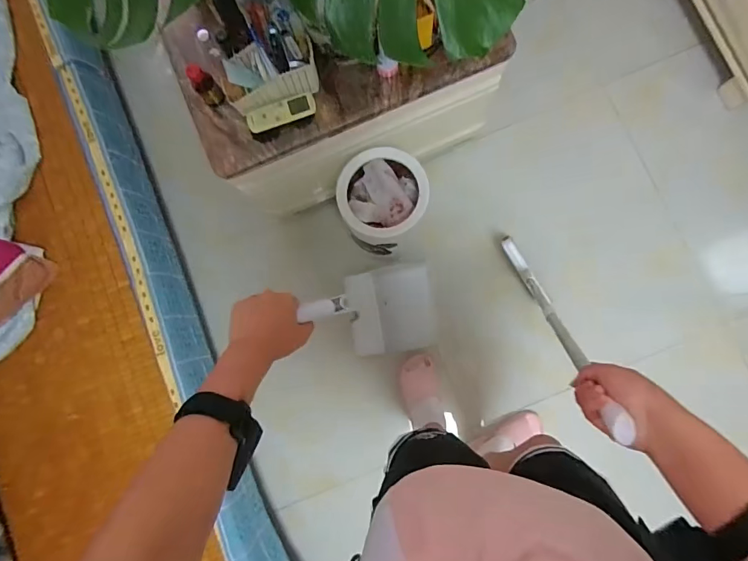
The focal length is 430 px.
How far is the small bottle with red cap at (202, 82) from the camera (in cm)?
85.0
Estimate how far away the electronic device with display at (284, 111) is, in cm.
87.4
